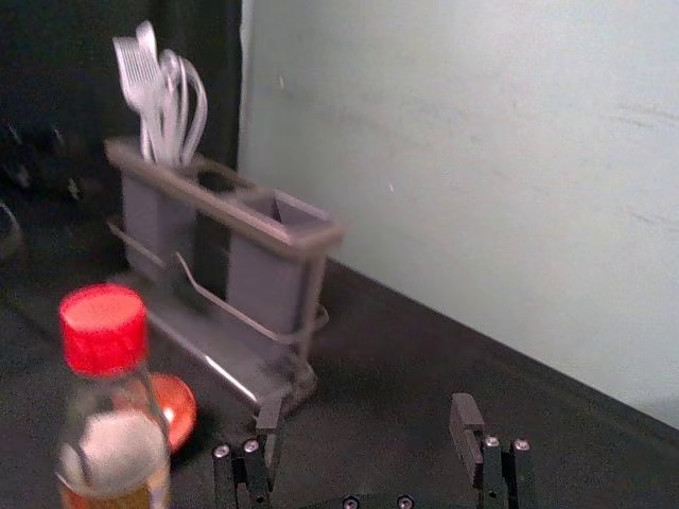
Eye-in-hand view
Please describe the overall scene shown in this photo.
A cutlery holder with metal utensils in one of its compartments stands on a dark surface beside a pale wall. A clear bottle with a red cap is in the foreground, with a shiny orange-red object partly hidden behind it. The two dark fingers of a gripper are visible at the bottom edge.

Calculate the distance from the red-capped bottle near (111,424) to the surface at (187,253). Give it in metres.
0.262

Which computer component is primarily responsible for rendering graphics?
The graphics processing unit (GPU).

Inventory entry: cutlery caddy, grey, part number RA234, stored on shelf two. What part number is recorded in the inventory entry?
RA234

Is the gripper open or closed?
The gripper is open.

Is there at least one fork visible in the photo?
Yes, there is.

